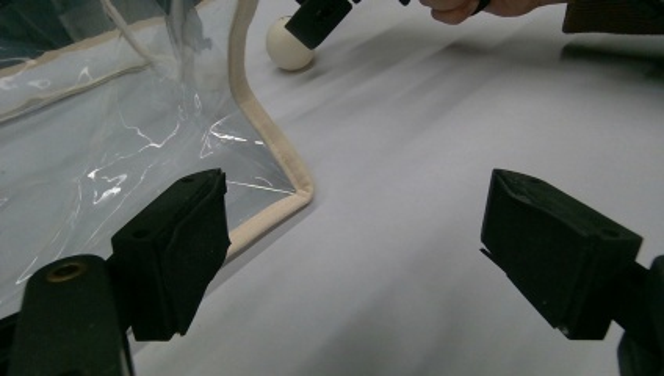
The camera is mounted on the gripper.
Q1. Straight-line distance, the ball at (288, 46) to the point at (74, 102)? Roughly is fine. Reply in plain English.
A1. Going straight from the ball at (288, 46) to the point at (74, 102) covers 18 cm.

Q2. Depth to the point at (111, 83), please. Roughly is fine. Reply in plain English.
A2. Looking through the camera, the point at (111, 83) is about 29 cm away.

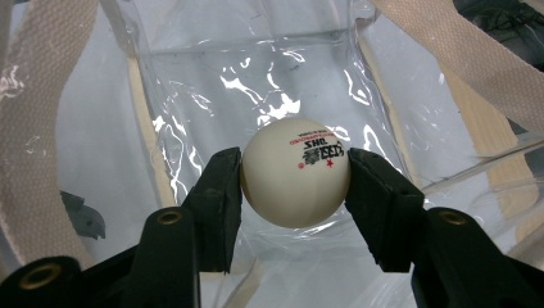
Q3. Straight-line distance, the white ping-pong ball at (295, 173) to the cream straps at (40, 116)? Roughly is fine. Reply in plain English.
A3. Going straight from the white ping-pong ball at (295, 173) to the cream straps at (40, 116) covers 9 cm.

Q4. Depth to the point at (297, 154), please. Roughly is fine. Reply in plain English.
A4. Looking through the camera, the point at (297, 154) is about 8 cm away.

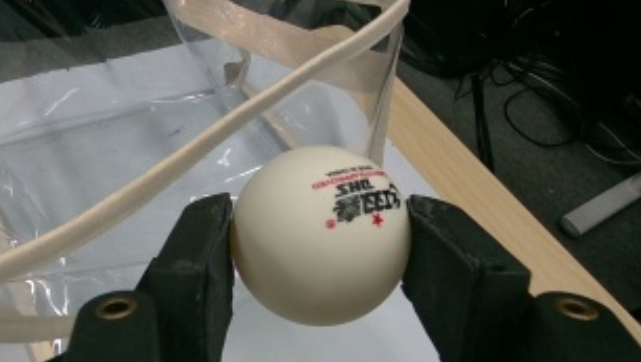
Q5. Straight-line distance, the white ping-pong ball at (321, 237) to the point at (539, 321)? Roughly is fine. Reply in plain English.
A5. Going straight from the white ping-pong ball at (321, 237) to the point at (539, 321) covers 4 cm.

Q6. Depth to the white ping-pong ball at (321, 237), please. Roughly is fine. Reply in plain English.
A6. Looking through the camera, the white ping-pong ball at (321, 237) is about 8 cm away.

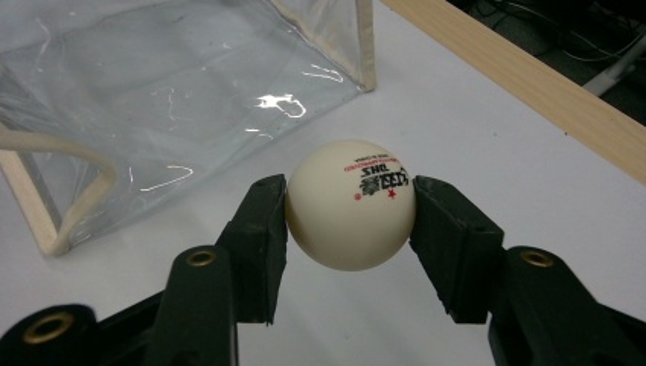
Q7. Straight-line distance, the point at (613, 250) to the point at (166, 191)? Roughly is fine. Reply in plain English.
A7. Going straight from the point at (613, 250) to the point at (166, 191) covers 29 cm.

Q8. Depth to the point at (166, 191), please. Roughly is fine. Reply in plain English.
A8. Looking through the camera, the point at (166, 191) is about 21 cm away.

